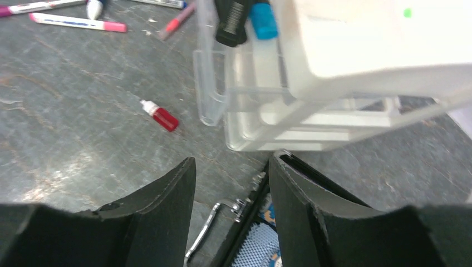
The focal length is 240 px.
Q1. In a camera coordinate system whose z axis points into the scene, would the blue-capped marker at <261, 15> sit at a lower z than the pink marker at <166, 31>?
A. yes B. no
A1. A

Q2. Starting above the pink marker at <166, 31>, does the gripper need to move left in the image to reach the blue-capped marker at <261, 15>?
A. yes B. no
A2. B

Q3. If a robot correctly reported which side of the blue-capped marker at <261, 15> the pink marker at <166, 31> is on, what did it report, right or left?
A. right B. left
A3. B

Q4. Suppose scene points in front of the lens get negative z values. Which object's z is the maximum of the two, the pink marker at <166, 31> or the blue-capped marker at <261, 15>?
A. the blue-capped marker B. the pink marker
A4. A

